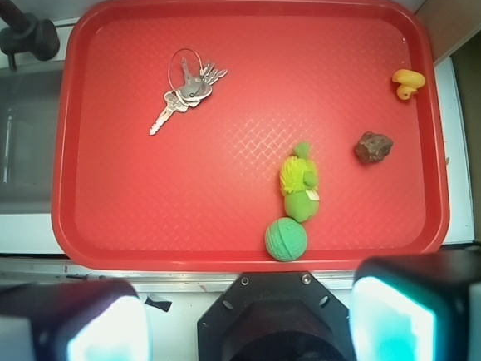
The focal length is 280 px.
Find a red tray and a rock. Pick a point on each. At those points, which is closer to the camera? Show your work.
Red tray: at (91, 133), depth ≈ 29.2 cm
Rock: at (374, 147), depth ≈ 26.5 cm
Depths: 26.5 < 29.2
Closer to the camera: rock
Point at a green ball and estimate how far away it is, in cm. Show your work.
Position in the image: (285, 239)
Edge pixels: (286, 218), (286, 261)
Span in pixels = 261 - 218 = 43 px
Real span ≈ 4.0 cm
Distance from the camera = focal length · real span / span in pixels = 280 · 4.0 / 43 = 26.0 cm
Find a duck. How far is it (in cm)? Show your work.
Position in the image: (406, 83)
Edge pixels: (396, 70), (415, 92)
Span in pixels = √((415 - 396)² + (92 - 70)²) = 29 px
Real span ≈ 3.1 cm
Distance from the camera = focal length · real span / span in pixels = 280 · 3.1 / 29 = 29.9 cm
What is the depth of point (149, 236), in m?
0.28
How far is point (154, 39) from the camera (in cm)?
30.5
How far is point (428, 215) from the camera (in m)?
0.29
